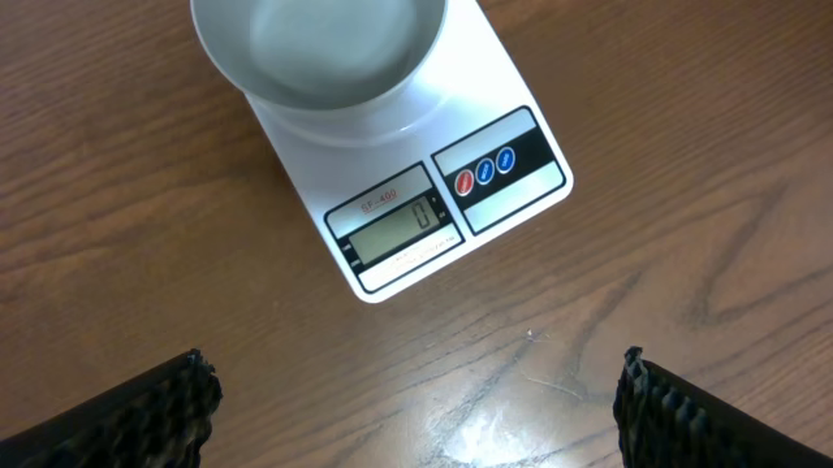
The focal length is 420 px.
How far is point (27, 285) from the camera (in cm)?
26.1
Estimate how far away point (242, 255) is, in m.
0.265
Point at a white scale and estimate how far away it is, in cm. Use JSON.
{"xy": [421, 174], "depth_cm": 25.0}
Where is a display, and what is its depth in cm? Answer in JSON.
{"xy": [411, 220], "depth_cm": 25.1}
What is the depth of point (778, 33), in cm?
28.5
